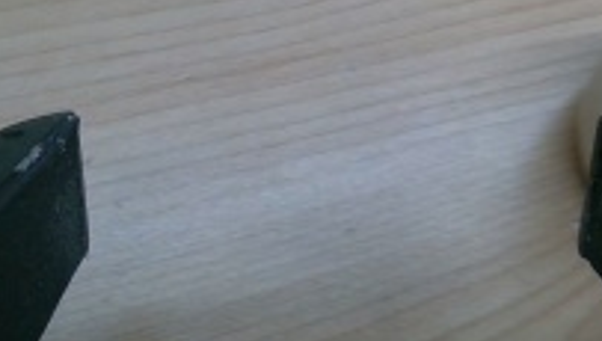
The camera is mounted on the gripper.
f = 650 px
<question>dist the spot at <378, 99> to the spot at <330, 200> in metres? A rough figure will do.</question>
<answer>About 0.03 m.</answer>
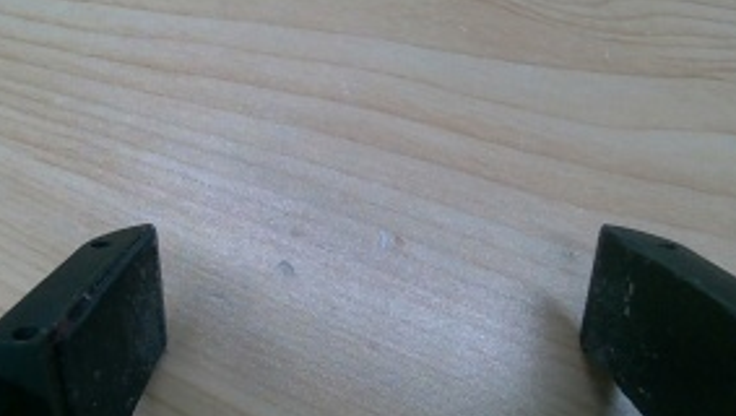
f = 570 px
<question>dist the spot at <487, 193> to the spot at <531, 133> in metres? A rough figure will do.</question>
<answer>About 0.02 m.</answer>
